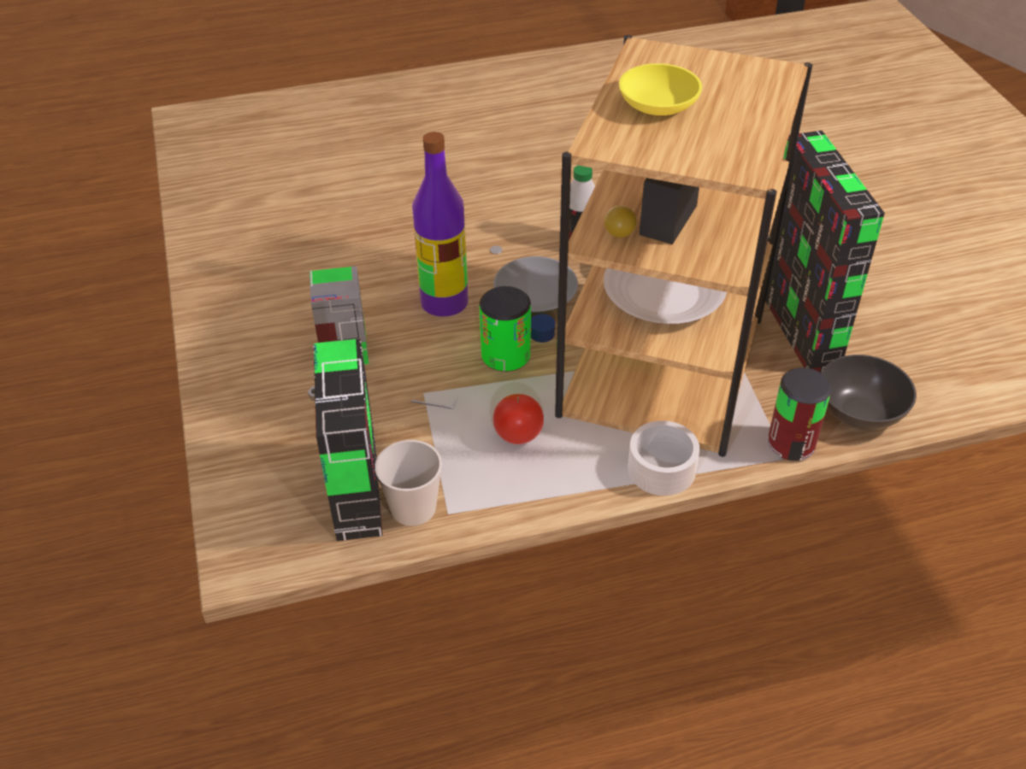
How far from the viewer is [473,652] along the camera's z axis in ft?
7.871

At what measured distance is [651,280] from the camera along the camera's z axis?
1571 mm

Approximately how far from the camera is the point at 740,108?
1.361 meters

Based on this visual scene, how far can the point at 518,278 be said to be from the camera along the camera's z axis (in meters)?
1.813

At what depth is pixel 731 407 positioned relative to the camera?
4.863ft

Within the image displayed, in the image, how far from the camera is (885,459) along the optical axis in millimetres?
1566

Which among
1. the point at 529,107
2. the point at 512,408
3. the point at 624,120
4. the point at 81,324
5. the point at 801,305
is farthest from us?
the point at 81,324

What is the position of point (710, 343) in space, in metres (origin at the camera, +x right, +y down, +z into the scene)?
(0.260, -0.053, 1.487)

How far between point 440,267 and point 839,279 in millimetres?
574

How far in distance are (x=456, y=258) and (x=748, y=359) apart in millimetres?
461

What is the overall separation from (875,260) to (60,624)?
6.036 feet

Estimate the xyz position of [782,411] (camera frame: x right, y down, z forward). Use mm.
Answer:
(357, 36, 1493)

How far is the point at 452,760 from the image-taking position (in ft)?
7.311

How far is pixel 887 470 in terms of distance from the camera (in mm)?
2743

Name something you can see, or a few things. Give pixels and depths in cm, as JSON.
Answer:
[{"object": "bowl", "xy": [869, 391], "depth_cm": 162.8}, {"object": "cup", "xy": [409, 473], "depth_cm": 149.2}]

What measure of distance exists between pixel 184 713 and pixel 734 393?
1437 millimetres

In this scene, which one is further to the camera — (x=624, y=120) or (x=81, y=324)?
(x=81, y=324)

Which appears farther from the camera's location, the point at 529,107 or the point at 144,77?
the point at 144,77
